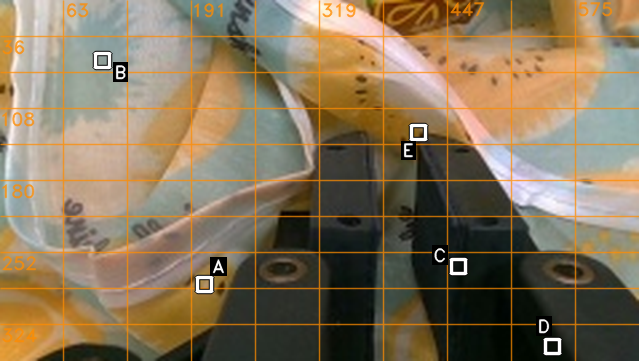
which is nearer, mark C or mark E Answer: Mark C
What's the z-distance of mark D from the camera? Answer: ~60 mm
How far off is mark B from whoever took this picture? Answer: ~90 mm
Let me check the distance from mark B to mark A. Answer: ~38 mm
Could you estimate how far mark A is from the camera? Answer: ~91 mm
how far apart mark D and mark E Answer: ~47 mm
